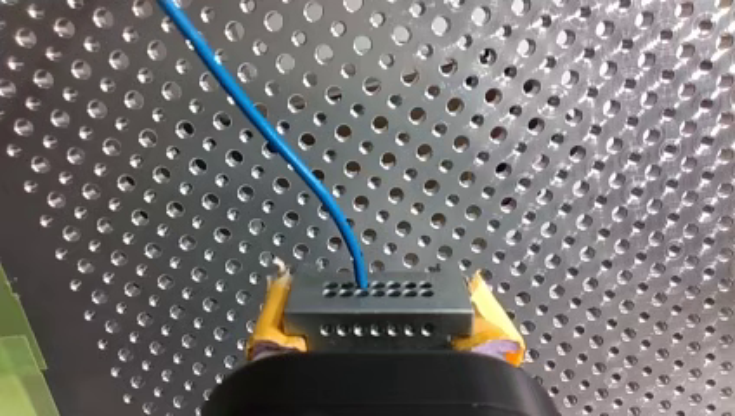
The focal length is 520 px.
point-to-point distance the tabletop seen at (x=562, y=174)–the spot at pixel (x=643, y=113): 0.051 meters.
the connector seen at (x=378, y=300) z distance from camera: 0.125 meters.
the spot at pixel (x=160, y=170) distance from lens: 0.285 meters.
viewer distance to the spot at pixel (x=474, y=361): 0.090 meters.
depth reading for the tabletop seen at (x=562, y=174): 0.291 meters.
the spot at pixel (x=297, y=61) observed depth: 0.264 meters.
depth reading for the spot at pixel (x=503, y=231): 0.298 meters.
